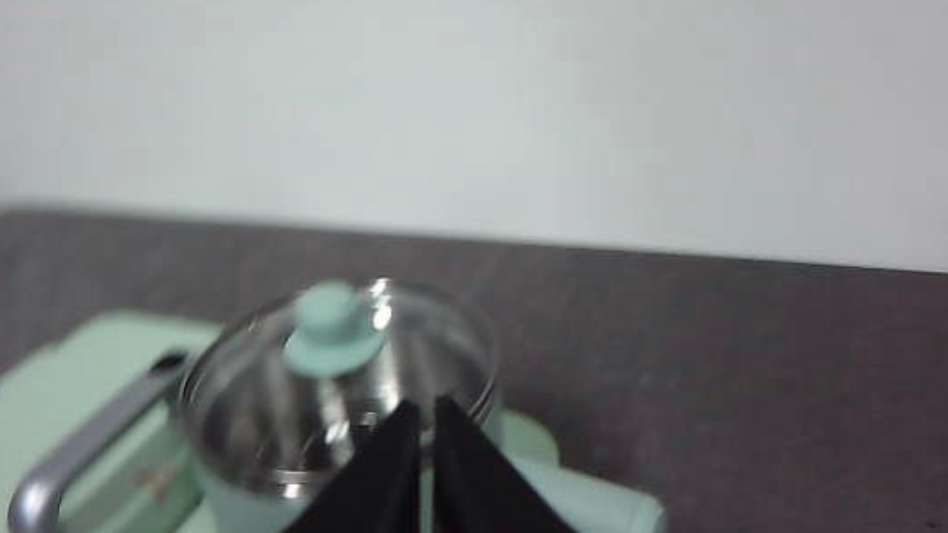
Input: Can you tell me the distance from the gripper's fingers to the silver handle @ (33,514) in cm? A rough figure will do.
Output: 33 cm.
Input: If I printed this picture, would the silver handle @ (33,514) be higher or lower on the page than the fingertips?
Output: Lower.
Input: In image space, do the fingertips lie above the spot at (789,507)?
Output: Yes.
